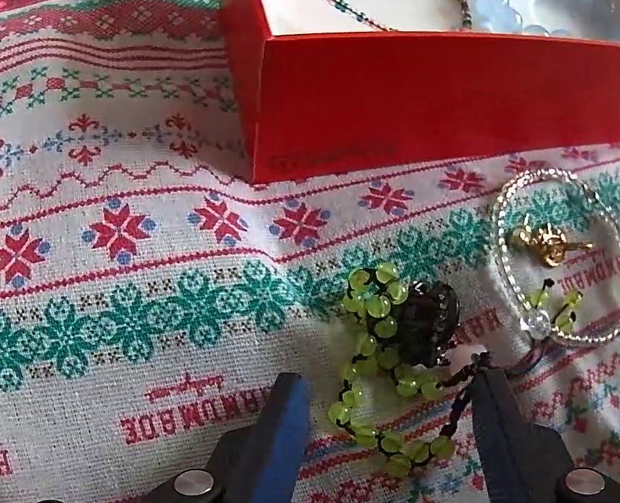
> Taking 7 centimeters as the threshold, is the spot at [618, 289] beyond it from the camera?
yes
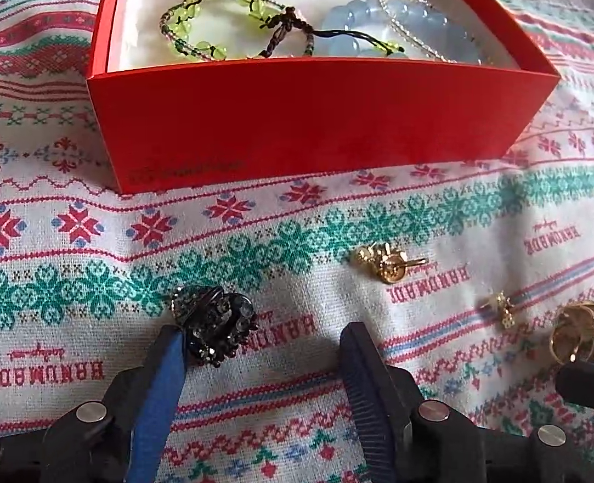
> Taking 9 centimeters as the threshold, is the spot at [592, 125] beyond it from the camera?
yes
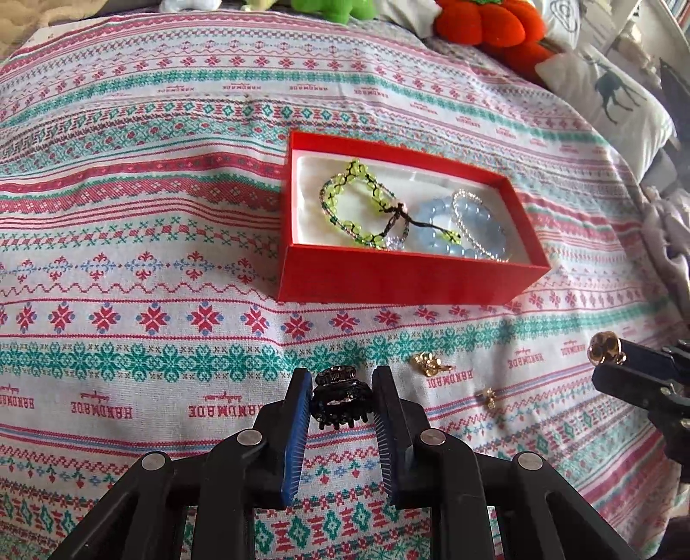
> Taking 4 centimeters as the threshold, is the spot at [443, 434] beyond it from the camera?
yes
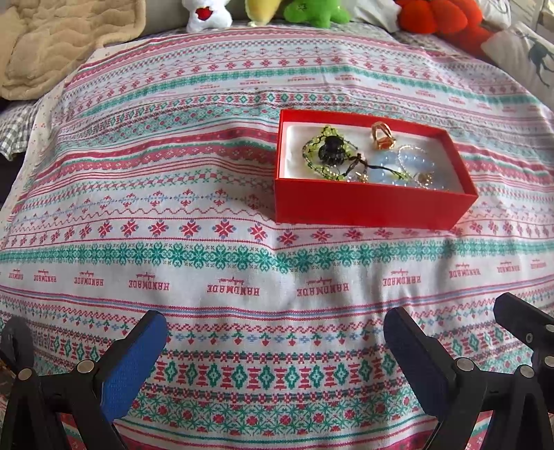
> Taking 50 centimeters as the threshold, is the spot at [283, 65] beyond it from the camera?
no
